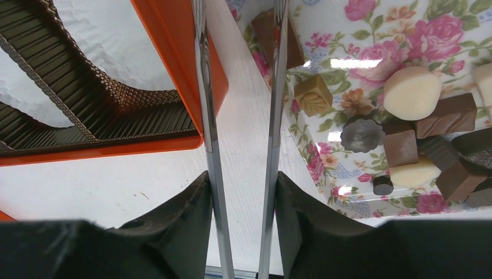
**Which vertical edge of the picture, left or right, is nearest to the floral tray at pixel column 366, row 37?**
right

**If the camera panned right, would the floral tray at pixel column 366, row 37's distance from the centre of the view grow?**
no

